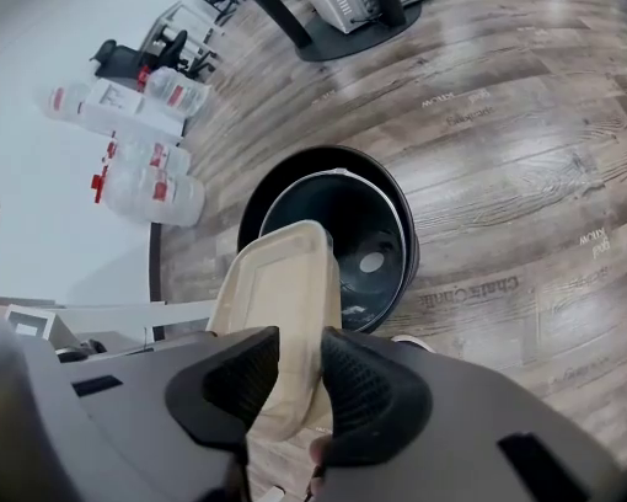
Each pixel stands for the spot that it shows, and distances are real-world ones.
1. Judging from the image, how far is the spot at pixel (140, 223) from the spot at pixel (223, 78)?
Looks like 132.0 cm.
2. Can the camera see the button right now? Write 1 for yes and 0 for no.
0
